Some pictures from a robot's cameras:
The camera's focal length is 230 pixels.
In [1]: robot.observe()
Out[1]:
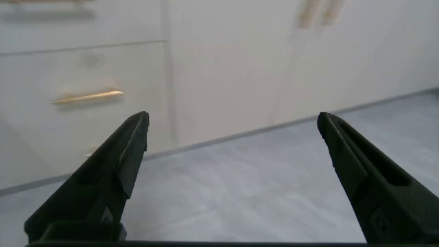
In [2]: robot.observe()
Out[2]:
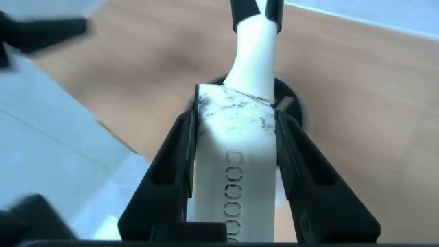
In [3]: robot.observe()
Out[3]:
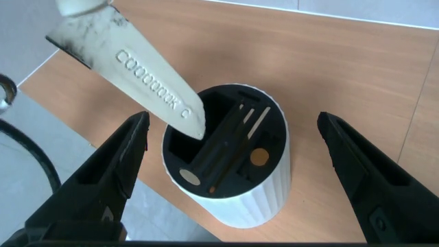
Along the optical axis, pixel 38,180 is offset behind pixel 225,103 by 28 inches.
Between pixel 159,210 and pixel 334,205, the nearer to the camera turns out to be pixel 334,205.
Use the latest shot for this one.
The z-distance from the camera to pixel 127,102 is 25 inches.
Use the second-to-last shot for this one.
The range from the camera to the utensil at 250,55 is 5 inches.
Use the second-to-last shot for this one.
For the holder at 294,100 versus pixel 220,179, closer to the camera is pixel 220,179.
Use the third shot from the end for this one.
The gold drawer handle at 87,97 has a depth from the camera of 23 inches.
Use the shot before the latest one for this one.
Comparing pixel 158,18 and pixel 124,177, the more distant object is pixel 124,177.
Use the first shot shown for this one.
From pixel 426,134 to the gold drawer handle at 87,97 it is 64 inches.
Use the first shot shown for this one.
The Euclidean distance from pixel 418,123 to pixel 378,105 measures 9 inches.
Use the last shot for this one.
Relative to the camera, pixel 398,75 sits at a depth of 18 inches.
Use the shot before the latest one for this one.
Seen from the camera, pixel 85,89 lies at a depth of 27 inches.
